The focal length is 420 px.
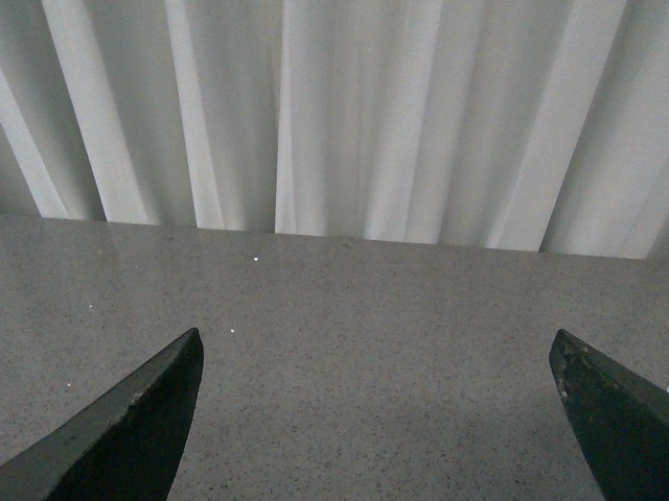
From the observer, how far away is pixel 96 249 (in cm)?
63.7

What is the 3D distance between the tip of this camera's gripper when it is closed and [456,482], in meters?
0.308

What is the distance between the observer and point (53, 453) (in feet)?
0.200

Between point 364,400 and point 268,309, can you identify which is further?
point 268,309

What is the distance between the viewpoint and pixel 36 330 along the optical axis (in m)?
0.481

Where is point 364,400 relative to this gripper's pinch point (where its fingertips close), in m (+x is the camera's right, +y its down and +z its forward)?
(0.021, 0.121, 0.312)

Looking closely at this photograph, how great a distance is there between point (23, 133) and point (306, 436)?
61.1 cm

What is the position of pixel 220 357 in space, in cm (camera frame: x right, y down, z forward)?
(-12.5, 11.0, 45.6)

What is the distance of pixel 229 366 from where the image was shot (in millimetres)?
444

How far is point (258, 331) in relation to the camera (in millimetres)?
492

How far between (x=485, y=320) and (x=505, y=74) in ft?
1.068

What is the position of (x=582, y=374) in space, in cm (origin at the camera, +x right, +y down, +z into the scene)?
(5.3, 2.5, 8.8)

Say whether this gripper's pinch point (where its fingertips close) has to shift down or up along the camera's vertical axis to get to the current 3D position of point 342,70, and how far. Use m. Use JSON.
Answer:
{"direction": "up", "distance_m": 0.272}

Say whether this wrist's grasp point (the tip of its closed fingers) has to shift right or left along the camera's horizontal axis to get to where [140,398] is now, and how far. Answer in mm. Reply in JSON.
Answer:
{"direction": "left", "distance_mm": 43}

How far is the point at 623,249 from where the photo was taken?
662 millimetres

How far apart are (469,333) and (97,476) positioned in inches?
19.21

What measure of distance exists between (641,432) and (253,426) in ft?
1.176

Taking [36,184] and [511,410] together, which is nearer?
[511,410]

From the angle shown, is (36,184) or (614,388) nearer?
(614,388)

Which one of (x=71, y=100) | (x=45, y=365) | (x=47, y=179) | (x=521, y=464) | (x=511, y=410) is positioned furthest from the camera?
(x=47, y=179)

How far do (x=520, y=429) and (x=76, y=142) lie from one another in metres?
0.736

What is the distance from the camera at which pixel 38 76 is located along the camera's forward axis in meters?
0.591

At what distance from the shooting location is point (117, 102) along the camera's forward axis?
58.0cm

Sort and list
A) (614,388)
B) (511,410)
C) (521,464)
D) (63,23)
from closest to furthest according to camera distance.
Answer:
(614,388) → (521,464) → (511,410) → (63,23)

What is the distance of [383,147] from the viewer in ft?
1.963

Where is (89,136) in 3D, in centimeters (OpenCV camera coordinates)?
(-36.6, -18.0, 61.8)

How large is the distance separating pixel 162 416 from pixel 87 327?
485mm
